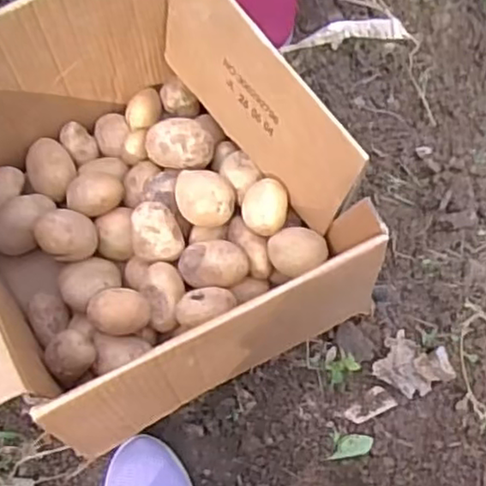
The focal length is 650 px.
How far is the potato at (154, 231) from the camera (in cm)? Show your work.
Endpoints: (157, 201), (157, 262)
True size ≈ 6.6 cm
Size in the image = 262 − 201 = 61 px
Depth = focal length × true size ÷ size in the image = 650 × 6.6 ÷ 61 = 70.3 cm
